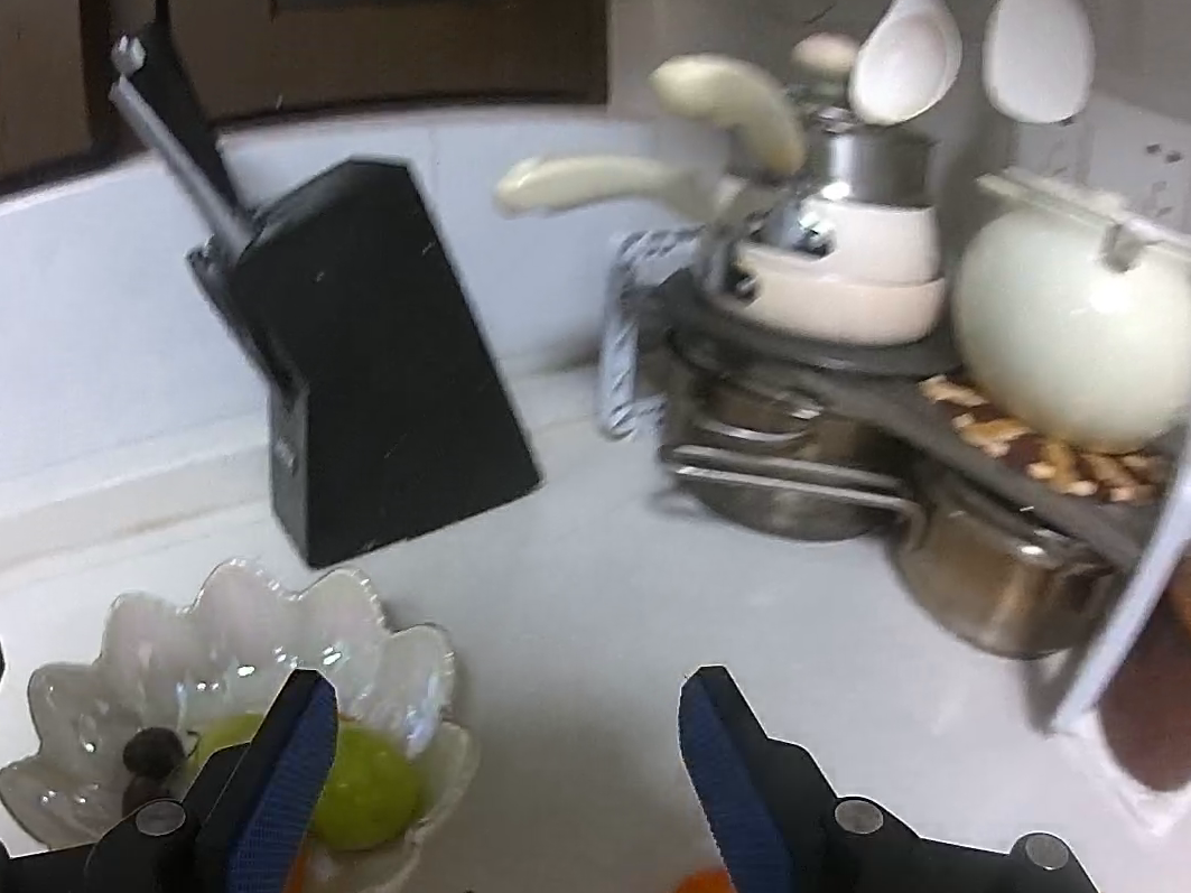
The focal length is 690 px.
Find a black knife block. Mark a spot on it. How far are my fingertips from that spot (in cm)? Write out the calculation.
Where the fingertips would meet: pixel (512, 689), depth ≈ 12.9 cm
Black knife block: pixel (399, 438), depth ≈ 40.4 cm
Ahead = object depth - fingertip depth = 40.4 - 12.9 = 27.5 cm
Right of the fingertips ≈ -6.4 cm
Down from the fingertips ≈ -7.2 cm
Straight-line distance = √(ahead² + right² + down²) = √(27.5² + (-6.4)² + (-7.2)²) = 29.1 cm
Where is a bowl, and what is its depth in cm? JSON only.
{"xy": [169, 666], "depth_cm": 30.3}
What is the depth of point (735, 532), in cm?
45.0
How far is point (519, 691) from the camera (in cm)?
34.0
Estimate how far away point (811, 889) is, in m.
0.066
